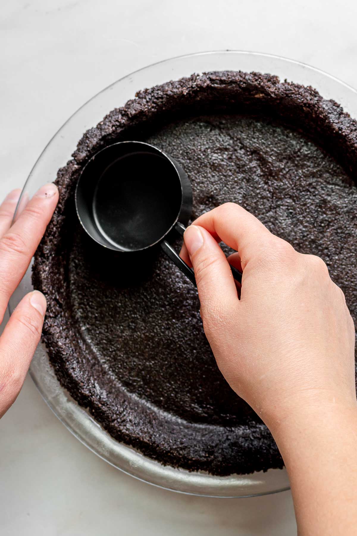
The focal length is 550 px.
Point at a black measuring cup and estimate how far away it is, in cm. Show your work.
Position in the image: (136, 199)
Edge pixels: (89, 160), (239, 281)
Apparent size = sqrt((239 - 89)**2 + (281 - 160)**2) = 193 px
Actual size ~ 10.5 cm
Depth = focal length * actual size / apparent size = 550 * 10.5 / 193 = 29.9 cm
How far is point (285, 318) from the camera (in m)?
0.235
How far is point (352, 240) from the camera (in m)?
0.300
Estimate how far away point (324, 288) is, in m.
0.249
